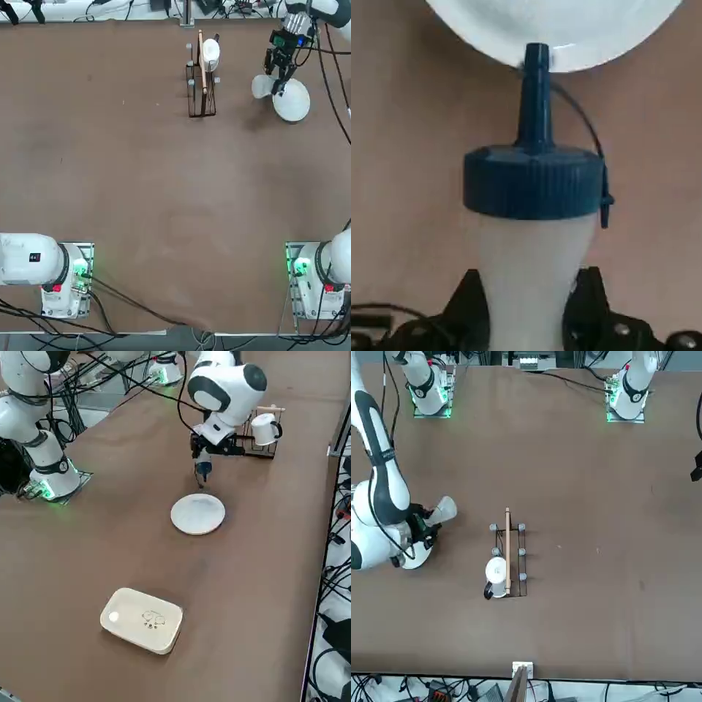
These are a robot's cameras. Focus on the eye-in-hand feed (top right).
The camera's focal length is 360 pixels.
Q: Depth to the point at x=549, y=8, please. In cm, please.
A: ~22 cm
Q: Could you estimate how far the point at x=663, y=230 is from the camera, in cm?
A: ~39 cm
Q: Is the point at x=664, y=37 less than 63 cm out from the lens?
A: Yep
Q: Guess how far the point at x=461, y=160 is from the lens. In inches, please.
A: ~11 in
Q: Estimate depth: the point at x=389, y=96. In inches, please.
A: ~9 in
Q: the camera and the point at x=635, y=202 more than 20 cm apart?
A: Yep
